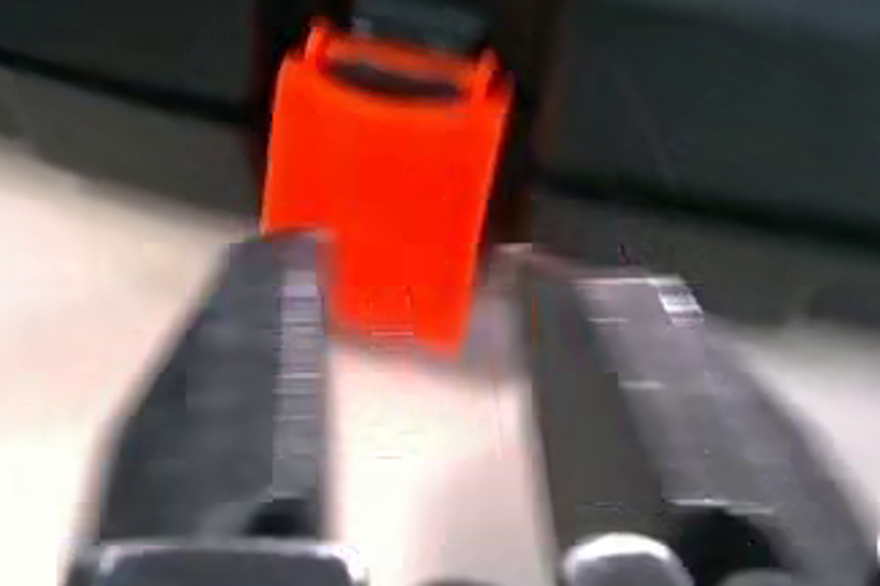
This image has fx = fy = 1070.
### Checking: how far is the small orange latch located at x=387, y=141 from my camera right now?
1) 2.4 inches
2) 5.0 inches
2

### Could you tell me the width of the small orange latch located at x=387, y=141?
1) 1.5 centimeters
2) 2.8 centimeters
2

